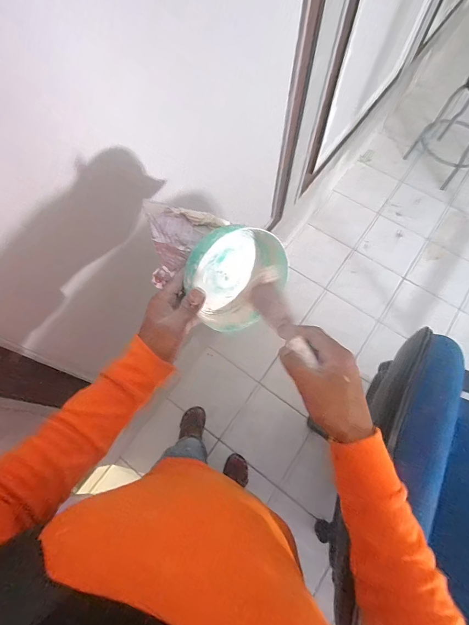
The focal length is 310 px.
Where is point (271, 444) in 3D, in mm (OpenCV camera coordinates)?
(159, 564, 1346)

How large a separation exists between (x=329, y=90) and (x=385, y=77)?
711 mm

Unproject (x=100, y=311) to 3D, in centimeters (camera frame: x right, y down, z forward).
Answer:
(-25.6, -0.3, 60.1)

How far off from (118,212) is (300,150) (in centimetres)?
76.3

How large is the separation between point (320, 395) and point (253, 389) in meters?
1.13

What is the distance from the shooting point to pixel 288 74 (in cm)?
72.0

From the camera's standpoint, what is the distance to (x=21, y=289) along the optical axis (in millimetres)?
458

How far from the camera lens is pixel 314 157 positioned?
1.20 metres

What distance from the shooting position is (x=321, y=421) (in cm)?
32.9

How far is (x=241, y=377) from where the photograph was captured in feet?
4.77

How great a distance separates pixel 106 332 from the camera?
63.1 centimetres

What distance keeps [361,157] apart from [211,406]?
69.88 inches

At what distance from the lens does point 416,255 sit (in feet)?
5.53

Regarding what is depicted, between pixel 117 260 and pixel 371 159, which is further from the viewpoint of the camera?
pixel 371 159

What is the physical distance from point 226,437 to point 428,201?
69.71 inches

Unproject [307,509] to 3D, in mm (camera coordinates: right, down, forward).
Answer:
(274, 745, 1185)

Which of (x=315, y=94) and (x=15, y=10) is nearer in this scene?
(x=15, y=10)

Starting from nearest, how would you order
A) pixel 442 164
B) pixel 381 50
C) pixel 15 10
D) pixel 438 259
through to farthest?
pixel 15 10
pixel 381 50
pixel 438 259
pixel 442 164

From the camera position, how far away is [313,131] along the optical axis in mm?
1038

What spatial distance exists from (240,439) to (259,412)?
14.2cm

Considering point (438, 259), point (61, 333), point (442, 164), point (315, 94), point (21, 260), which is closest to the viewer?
point (21, 260)

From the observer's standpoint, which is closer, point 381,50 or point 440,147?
point 381,50

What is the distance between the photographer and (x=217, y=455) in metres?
1.31
